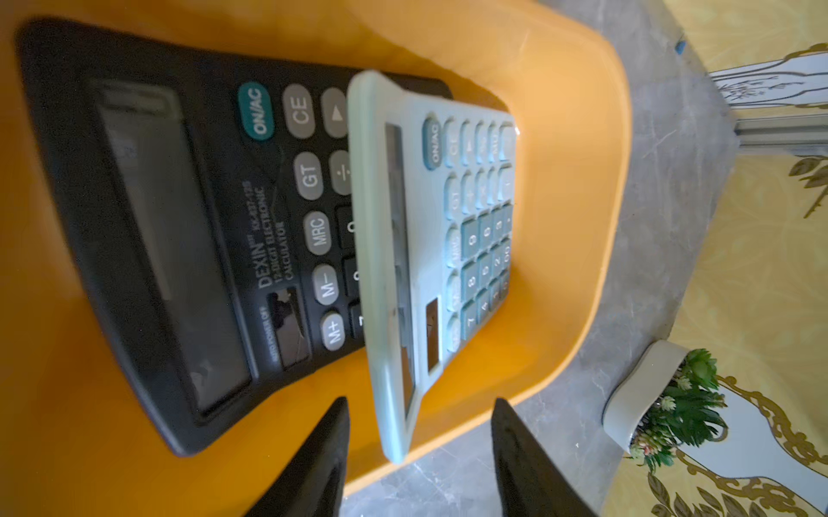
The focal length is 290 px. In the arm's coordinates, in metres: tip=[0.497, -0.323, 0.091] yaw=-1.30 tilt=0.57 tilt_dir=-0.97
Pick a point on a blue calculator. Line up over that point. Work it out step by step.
Blue calculator: at (447, 215)
Where the gripper would land: (405, 400)
Error right in the image ≈ 0.038 m
Error up in the image ≈ 0.053 m
Image right, in the arm's axes = (cos(yaw), sin(yaw)) = (cos(-1.30), sin(-1.30)) = (0.267, -0.964)
Image up, in the arm's axes = (-sin(yaw), cos(yaw)) = (0.964, 0.267)
Move = error right · image right + error up · image up = 0.038 · (0.267, -0.964) + 0.053 · (0.964, 0.267) = (0.061, -0.022) m
Goal = tip + move = (0.497, -0.323) + (0.061, -0.022) = (0.558, -0.345) m
Distance to move = √(0.061² + (-0.022)²) = 0.065 m
Lined up already (within 0.02 m)? 0.065 ≥ 0.02, so no
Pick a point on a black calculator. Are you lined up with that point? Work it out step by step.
Black calculator: at (179, 224)
Where the gripper would land: (405, 400)
Error right in the image ≈ -0.055 m
Error up in the image ≈ 0.059 m
Image right, in the arm's axes = (cos(yaw), sin(yaw)) = (cos(-1.30), sin(-1.30)) = (0.267, -0.964)
Image up, in the arm's axes = (-sin(yaw), cos(yaw)) = (0.964, 0.267)
Move = error right · image right + error up · image up = -0.055 · (0.267, -0.964) + 0.059 · (0.964, 0.267) = (0.042, 0.069) m
Goal = tip + move = (0.497, -0.323) + (0.042, 0.069) = (0.539, -0.254) m
Distance to move = √(0.042² + 0.069²) = 0.081 m
Lined up (within 0.02 m)? 0.081 ≥ 0.02, so no
